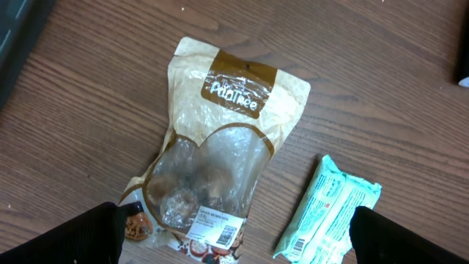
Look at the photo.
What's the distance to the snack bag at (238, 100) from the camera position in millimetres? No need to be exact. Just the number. 253
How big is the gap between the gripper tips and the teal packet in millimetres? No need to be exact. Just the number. 210
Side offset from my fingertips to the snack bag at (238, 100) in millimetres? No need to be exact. right by 4
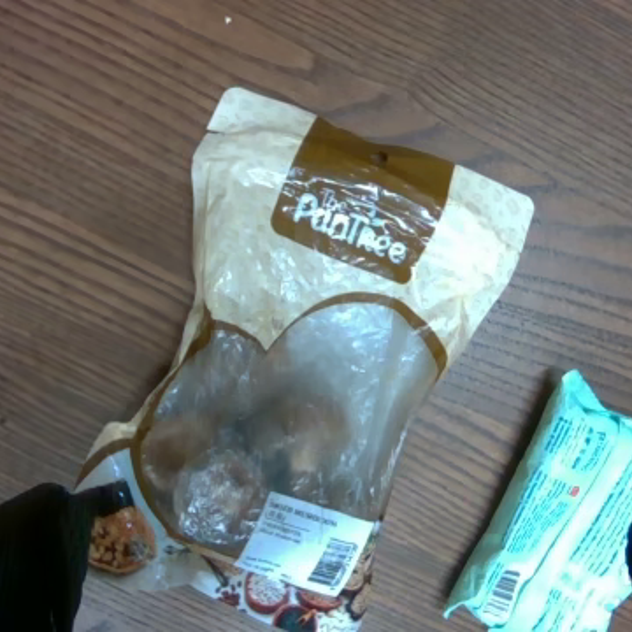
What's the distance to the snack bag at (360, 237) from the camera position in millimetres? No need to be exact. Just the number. 253
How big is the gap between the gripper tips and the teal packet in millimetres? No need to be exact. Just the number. 210
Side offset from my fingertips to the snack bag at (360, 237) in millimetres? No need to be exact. right by 4
